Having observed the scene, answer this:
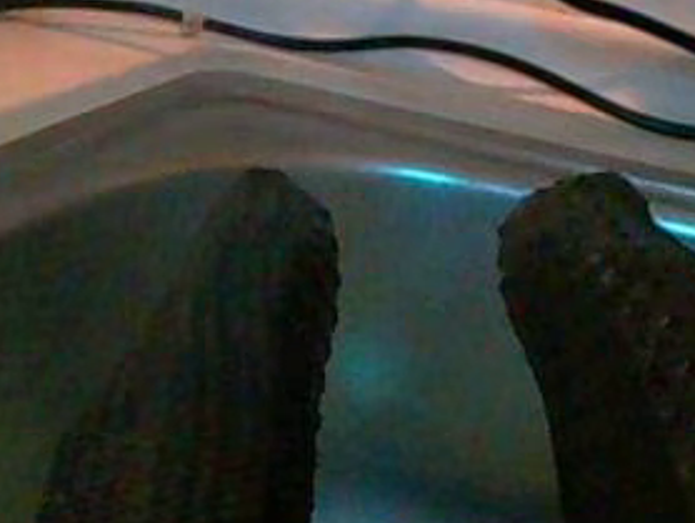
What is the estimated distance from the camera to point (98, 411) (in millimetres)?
70

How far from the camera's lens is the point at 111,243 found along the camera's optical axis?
32.8 centimetres

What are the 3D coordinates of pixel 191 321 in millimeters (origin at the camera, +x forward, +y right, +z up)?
(76, -12, -4)

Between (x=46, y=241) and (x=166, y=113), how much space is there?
8.9cm

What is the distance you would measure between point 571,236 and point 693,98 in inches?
12.67

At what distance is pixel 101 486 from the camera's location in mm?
65

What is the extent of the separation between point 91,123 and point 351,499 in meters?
0.173

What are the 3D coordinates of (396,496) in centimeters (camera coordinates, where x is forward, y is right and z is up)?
(39.7, 1.9, -8.9)

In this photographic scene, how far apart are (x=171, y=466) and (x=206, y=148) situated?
299 millimetres

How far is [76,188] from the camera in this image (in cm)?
31.9

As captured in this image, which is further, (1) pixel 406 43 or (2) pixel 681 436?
(1) pixel 406 43

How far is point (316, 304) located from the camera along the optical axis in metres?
0.092

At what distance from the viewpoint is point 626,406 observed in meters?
0.074

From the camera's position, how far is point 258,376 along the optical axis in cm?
7.2

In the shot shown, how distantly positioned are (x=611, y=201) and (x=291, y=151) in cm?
27.4

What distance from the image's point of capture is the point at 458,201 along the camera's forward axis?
0.351 meters

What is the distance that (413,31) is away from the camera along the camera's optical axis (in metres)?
0.436

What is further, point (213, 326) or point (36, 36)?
point (36, 36)

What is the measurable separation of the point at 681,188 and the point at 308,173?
0.427ft

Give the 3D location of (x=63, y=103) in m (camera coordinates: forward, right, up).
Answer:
(0.379, -0.108, 0.060)
